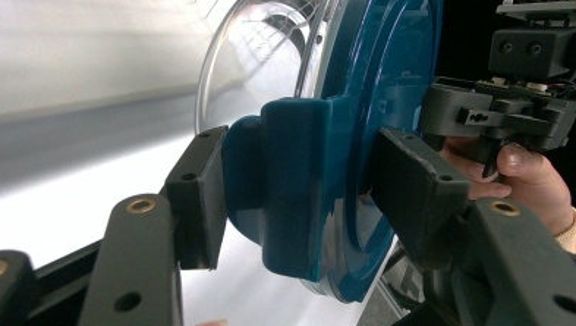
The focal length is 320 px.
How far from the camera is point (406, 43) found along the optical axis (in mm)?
135

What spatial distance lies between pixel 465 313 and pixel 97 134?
0.261m

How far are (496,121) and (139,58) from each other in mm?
291

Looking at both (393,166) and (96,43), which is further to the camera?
(96,43)

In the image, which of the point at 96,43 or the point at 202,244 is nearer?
the point at 202,244

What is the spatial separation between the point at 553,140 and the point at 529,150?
0.032m

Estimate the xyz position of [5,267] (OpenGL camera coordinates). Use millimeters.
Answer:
(-51, -19, -56)

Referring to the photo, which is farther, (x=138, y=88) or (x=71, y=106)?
(x=138, y=88)

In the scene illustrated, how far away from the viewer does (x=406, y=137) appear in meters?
0.103

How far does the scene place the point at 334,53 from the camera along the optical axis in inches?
3.66

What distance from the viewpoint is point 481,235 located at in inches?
2.63

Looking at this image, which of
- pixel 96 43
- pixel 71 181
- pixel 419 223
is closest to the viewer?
pixel 419 223

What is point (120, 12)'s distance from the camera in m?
0.309

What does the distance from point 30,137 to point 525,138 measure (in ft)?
1.068

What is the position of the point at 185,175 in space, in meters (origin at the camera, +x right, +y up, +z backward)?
(-0.026, -0.003, -0.081)

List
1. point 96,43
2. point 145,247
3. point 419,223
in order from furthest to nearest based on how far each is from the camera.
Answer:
point 96,43
point 419,223
point 145,247

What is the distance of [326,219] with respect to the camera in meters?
0.097

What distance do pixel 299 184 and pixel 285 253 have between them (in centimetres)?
2.3

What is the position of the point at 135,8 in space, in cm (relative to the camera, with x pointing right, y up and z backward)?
(-16.0, 16.2, -32.7)

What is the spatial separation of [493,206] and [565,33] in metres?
0.206

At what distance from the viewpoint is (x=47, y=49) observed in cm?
23.7

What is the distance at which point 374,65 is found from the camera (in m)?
0.099

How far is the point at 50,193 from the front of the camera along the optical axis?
0.670 feet
